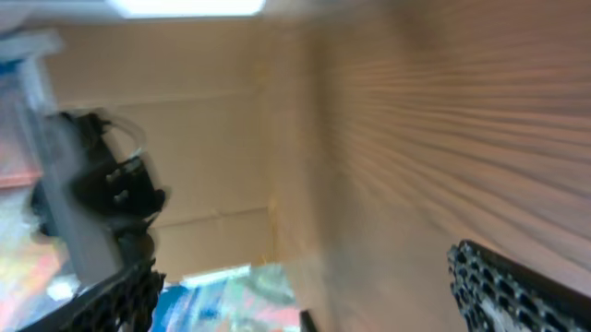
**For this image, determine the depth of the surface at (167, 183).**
92.3 centimeters

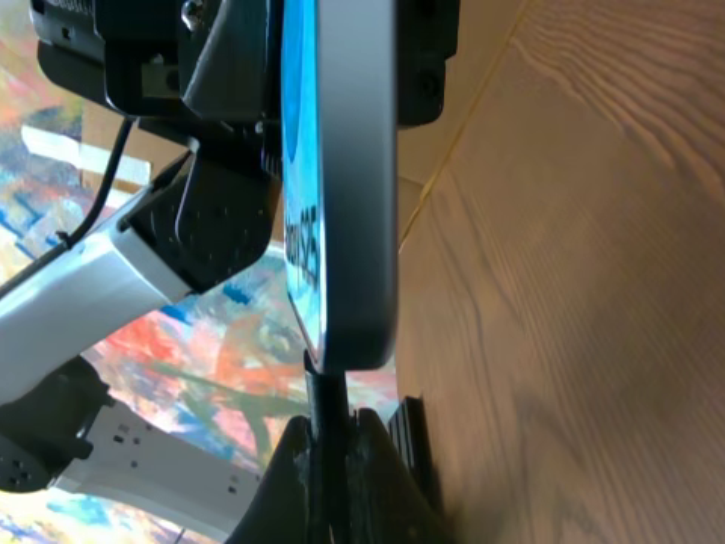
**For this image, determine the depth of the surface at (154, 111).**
14.5 centimeters

